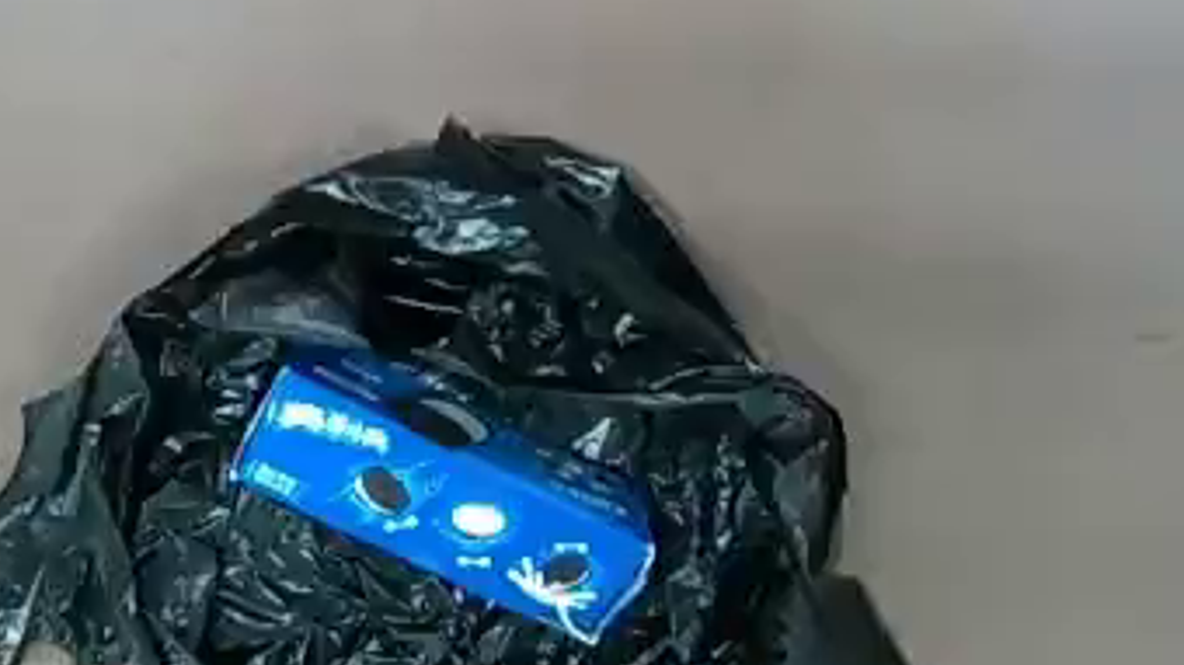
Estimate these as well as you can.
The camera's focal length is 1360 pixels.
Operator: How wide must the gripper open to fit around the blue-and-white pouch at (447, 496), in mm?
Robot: Measured across, the blue-and-white pouch at (447, 496) comes to 62 mm.
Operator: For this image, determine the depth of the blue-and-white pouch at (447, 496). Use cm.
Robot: The distance from the camera to the blue-and-white pouch at (447, 496) is 56.3 cm.
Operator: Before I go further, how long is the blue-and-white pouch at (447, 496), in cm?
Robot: Tip to tip, the blue-and-white pouch at (447, 496) measures about 17.7 cm.
